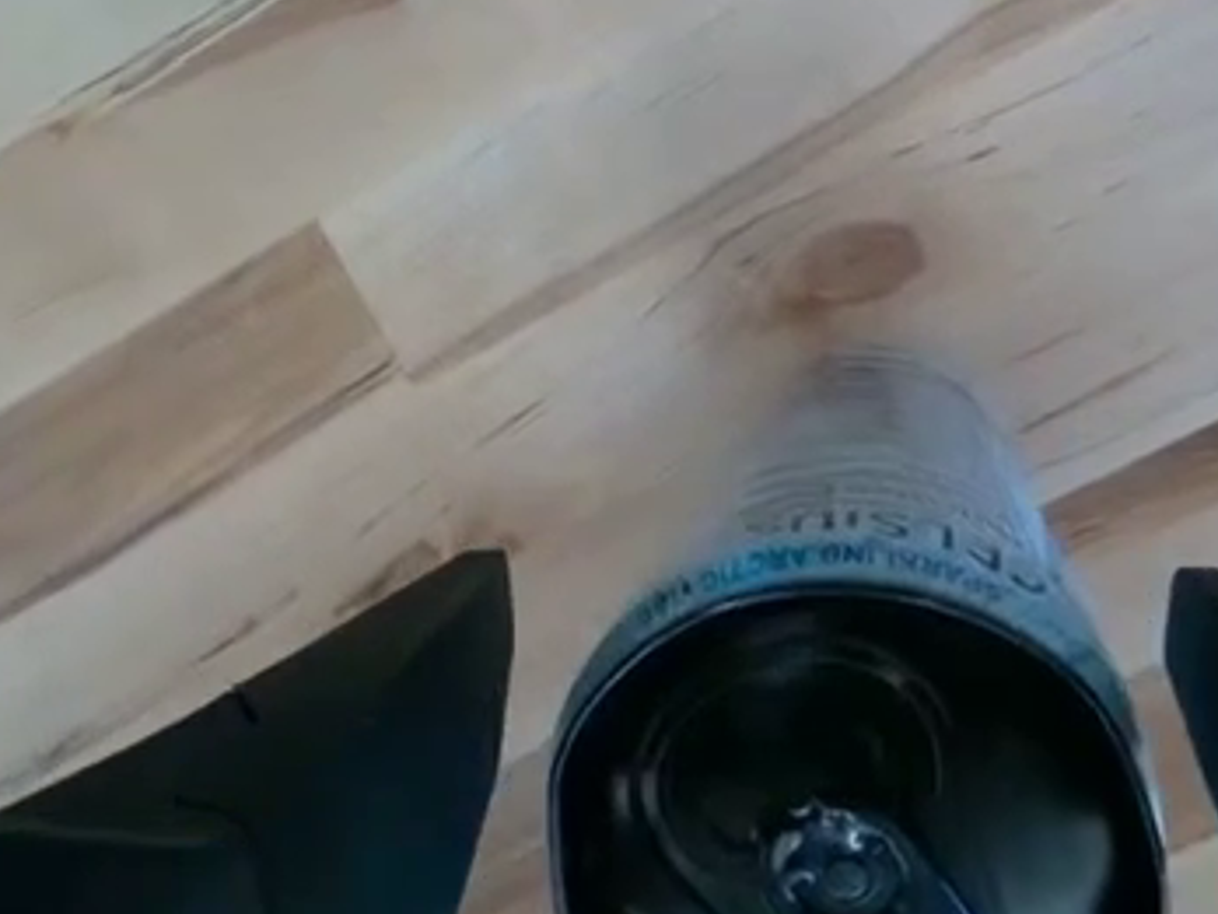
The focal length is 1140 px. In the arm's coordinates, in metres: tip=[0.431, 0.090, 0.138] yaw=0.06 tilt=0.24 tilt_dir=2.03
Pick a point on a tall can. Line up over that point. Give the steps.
Tall can: pixel (859, 845)
Spot straight below the gripper: (870, 604)
Offset right in the picture: about -0.001 m
Offset up in the picture: about -0.017 m
Picture right, in the arm's axes = (cos(yaw), sin(yaw)) = (cos(0.06), sin(0.06)) = (0.998, 0.060)
Picture up, in the arm's axes = (-sin(yaw), cos(yaw)) = (-0.060, 0.998)
Move = offset right * picture right + offset up * picture up = -0.001 * (0.998, 0.060) + (-0.017) * (-0.060, 0.998) = (0.000, -0.017) m
New position = tip + move = (0.431, 0.090) + (0.000, -0.017) = (0.431, 0.073) m
Length of the move = sqrt(0.000^2 + (-0.017)^2) = 0.017 m
Lined up to begin with (within 0.02 m)? 0.017 < 0.02, so yes
